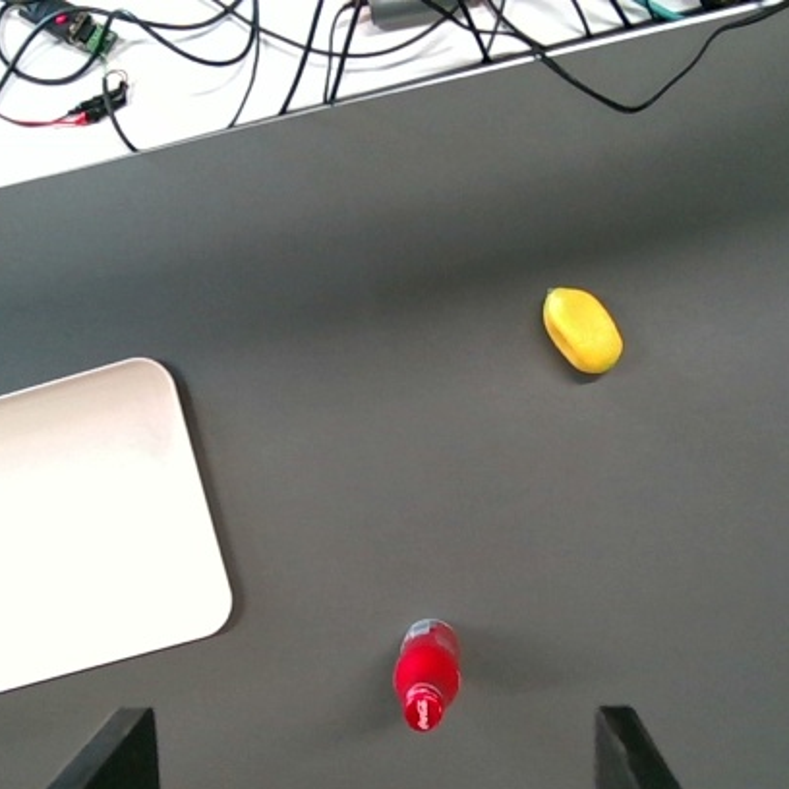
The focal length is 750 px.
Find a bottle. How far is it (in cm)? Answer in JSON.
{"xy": [430, 662], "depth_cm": 56.2}
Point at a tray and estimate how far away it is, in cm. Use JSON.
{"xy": [16, 540], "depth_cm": 68.5}
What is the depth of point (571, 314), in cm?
65.1
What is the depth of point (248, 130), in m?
0.695
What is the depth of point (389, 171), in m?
0.692
